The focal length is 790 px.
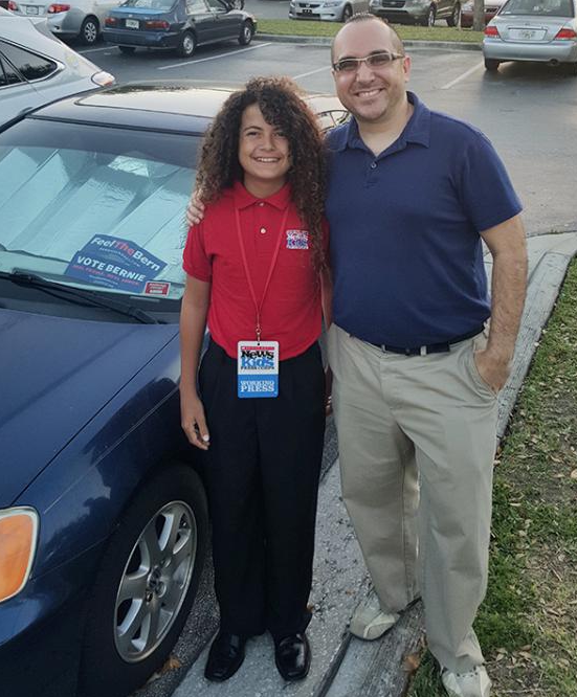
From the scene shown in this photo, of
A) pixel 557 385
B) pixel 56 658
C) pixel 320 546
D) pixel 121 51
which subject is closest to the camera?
pixel 56 658

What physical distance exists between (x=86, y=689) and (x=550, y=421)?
256 centimetres

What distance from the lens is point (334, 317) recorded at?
2228 millimetres

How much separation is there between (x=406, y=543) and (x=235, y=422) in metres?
0.80

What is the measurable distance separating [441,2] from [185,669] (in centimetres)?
2554

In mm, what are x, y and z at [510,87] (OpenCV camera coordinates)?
(3810, -4483, 13618)

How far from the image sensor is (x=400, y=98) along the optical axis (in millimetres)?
2086

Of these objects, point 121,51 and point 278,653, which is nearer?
point 278,653

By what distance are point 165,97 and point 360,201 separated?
6.57ft

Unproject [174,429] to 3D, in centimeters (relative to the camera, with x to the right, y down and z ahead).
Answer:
(-35, 25, 239)

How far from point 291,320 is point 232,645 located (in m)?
1.12

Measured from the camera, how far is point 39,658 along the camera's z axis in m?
1.95

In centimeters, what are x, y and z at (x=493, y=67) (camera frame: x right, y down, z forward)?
(396, -542, 1530)

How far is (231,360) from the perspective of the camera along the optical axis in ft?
7.13

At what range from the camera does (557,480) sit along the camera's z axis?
3439mm

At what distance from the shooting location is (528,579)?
2.87m

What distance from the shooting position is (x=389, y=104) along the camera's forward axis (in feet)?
6.71

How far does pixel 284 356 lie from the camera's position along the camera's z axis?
7.08 feet

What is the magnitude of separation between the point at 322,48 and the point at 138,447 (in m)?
17.7

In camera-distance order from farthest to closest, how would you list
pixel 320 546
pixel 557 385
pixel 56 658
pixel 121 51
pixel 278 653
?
pixel 121 51 > pixel 557 385 > pixel 320 546 > pixel 278 653 > pixel 56 658

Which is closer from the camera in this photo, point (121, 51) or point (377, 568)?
point (377, 568)

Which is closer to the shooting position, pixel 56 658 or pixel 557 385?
pixel 56 658

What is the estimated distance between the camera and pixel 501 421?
150 inches
